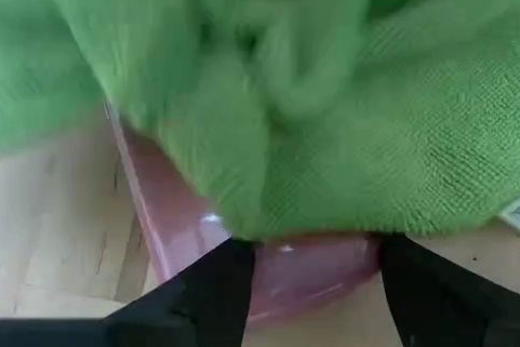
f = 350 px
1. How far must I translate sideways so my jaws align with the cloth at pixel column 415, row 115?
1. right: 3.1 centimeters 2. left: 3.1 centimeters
1.
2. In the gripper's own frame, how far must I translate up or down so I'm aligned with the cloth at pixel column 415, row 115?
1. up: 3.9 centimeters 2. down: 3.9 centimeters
1.
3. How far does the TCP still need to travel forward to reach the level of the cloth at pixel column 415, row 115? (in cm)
1.7 centimeters
